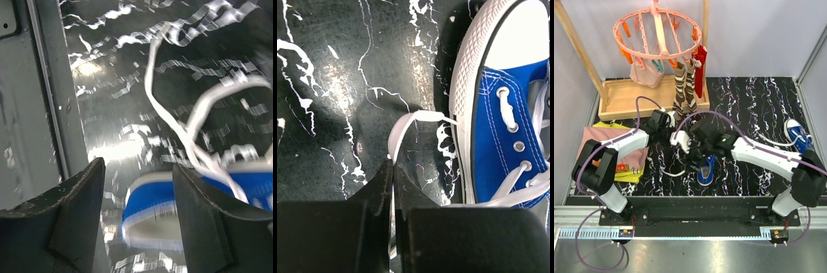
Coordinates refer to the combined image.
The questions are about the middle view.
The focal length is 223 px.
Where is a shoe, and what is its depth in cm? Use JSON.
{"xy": [504, 113], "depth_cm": 18.2}
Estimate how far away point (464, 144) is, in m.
0.205
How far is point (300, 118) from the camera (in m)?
0.154
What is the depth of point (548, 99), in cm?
18.3
